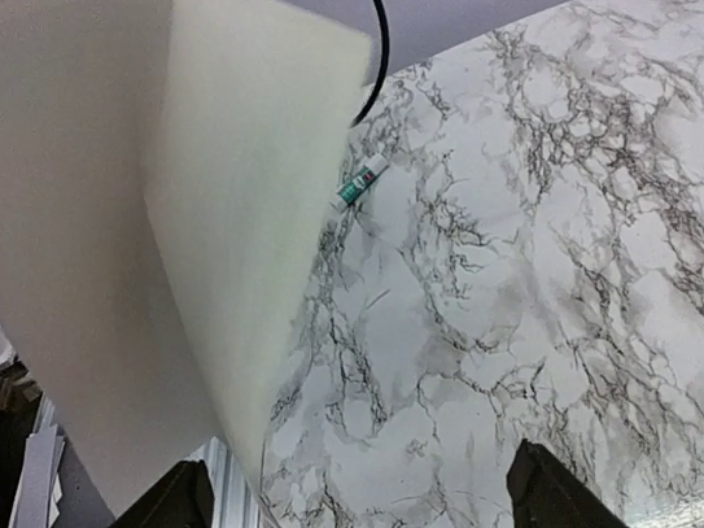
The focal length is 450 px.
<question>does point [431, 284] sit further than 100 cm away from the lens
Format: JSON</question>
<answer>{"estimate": false}</answer>
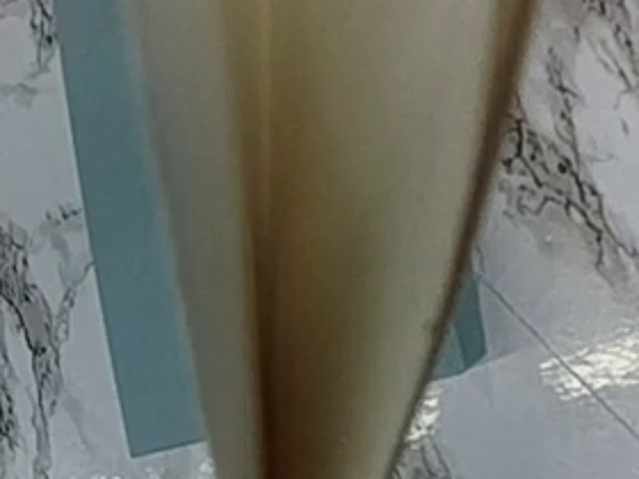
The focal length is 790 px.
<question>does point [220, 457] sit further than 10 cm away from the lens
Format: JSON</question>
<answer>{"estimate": true}</answer>
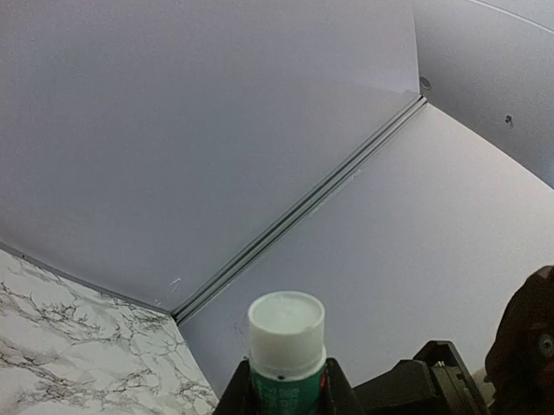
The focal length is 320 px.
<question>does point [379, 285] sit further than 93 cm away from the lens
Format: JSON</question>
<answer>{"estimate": false}</answer>
